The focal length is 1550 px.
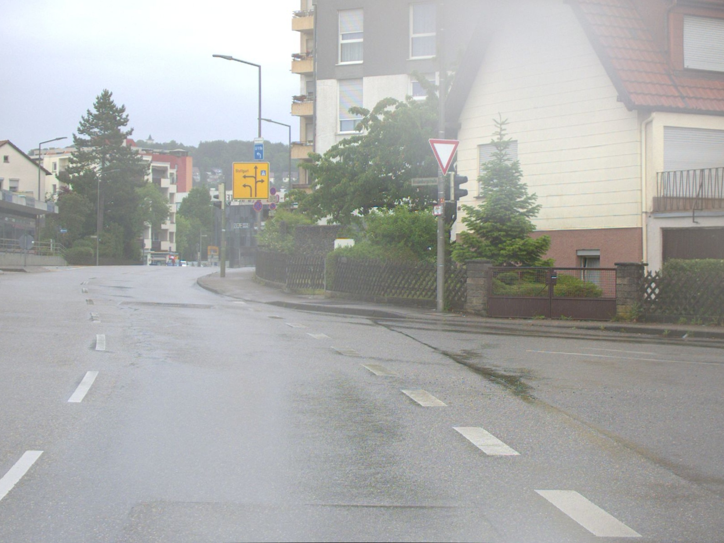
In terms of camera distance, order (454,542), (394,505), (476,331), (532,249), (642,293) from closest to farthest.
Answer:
(454,542) < (394,505) < (476,331) < (642,293) < (532,249)

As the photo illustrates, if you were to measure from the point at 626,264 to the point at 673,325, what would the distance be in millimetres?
5407

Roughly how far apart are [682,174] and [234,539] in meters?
26.1

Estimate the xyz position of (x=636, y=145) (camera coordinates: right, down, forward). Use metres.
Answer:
(5.87, -2.68, 33.17)

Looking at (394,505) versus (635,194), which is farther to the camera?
(635,194)

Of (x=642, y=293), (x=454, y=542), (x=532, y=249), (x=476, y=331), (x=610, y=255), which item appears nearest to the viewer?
(x=454, y=542)

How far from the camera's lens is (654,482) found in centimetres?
1010

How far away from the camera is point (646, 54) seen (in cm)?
3337

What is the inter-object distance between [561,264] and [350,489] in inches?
897

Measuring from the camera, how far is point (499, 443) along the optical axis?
11.8m

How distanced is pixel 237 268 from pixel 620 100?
66.8 ft

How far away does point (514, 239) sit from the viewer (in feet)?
106

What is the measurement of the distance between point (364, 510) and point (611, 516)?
4.65 feet

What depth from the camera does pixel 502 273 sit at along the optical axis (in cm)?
3114

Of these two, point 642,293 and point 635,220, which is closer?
point 642,293

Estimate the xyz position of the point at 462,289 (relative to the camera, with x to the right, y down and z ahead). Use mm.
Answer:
(2069, 362, 31997)

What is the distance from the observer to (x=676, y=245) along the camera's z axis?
32384 millimetres

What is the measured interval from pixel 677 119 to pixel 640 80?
1.12 meters

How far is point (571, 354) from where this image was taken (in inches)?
805

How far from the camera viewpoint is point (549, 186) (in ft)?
118

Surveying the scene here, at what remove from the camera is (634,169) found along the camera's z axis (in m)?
33.2

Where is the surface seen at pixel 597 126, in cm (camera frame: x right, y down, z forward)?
(521, -321, 3440)

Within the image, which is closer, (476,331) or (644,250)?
(476,331)
